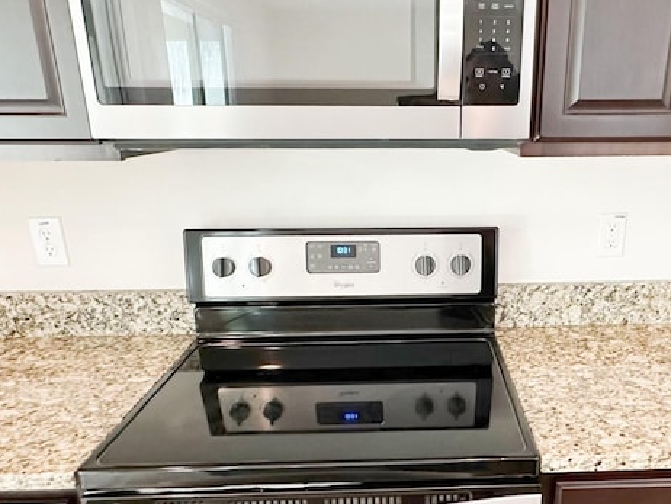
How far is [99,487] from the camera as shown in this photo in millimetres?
873

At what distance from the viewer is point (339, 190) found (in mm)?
1337

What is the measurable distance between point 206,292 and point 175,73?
1.84 ft

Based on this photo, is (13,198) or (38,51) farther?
(13,198)

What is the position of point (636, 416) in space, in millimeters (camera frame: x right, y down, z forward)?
(551, 300, 966)

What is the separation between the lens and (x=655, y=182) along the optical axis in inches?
51.7

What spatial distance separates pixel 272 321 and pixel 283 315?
32 millimetres

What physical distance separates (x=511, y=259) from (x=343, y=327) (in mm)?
461

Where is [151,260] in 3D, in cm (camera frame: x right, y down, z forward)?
(-46, 2, 139)

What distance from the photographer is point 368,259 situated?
4.27 ft

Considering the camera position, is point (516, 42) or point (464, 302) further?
point (464, 302)

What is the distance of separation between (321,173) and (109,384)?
0.67 metres

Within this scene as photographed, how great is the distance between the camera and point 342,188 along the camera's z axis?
1335mm

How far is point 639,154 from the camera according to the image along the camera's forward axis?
1.01m

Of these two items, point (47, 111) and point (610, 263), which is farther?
point (610, 263)

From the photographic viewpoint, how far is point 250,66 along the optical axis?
3.00ft

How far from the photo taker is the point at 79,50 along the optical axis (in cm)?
93

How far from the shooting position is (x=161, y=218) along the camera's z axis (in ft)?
4.49

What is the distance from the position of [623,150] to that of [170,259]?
3.45 feet

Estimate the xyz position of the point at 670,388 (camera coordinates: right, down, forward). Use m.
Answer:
(0.67, 0.27, 1.06)

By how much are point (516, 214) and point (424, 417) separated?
0.59m
